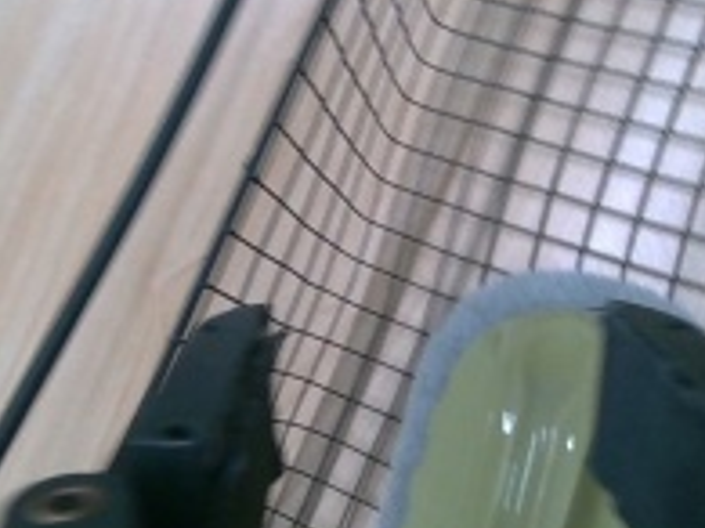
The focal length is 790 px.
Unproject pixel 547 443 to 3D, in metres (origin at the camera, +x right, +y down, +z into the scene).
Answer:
(0.045, 0.041, 0.177)

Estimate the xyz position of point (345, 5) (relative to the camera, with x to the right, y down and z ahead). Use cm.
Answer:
(-0.2, -8.8, 27.6)

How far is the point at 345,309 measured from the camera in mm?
245

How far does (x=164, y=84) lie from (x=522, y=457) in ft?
0.63

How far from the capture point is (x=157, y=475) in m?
0.07

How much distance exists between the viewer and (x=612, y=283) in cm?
21.1

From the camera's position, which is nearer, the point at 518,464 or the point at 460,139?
the point at 518,464

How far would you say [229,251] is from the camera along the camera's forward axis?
0.26 meters

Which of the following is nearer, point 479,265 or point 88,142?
point 479,265

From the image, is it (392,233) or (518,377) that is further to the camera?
(392,233)

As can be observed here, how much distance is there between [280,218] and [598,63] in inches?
4.31

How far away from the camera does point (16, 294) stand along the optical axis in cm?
29.3

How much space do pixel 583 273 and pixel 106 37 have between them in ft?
0.67

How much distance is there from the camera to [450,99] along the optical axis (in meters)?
0.25

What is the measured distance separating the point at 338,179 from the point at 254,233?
0.03 m

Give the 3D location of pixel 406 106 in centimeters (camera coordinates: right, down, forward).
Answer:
(1.8, -5.0, 25.7)

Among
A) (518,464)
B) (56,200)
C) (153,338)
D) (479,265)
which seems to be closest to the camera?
(518,464)

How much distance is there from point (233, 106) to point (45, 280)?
3.71 inches

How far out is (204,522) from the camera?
71 millimetres

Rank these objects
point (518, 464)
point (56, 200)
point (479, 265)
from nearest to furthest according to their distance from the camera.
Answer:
1. point (518, 464)
2. point (479, 265)
3. point (56, 200)

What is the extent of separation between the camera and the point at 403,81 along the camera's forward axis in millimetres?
260

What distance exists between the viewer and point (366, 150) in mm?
258

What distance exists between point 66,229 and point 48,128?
4.5 cm
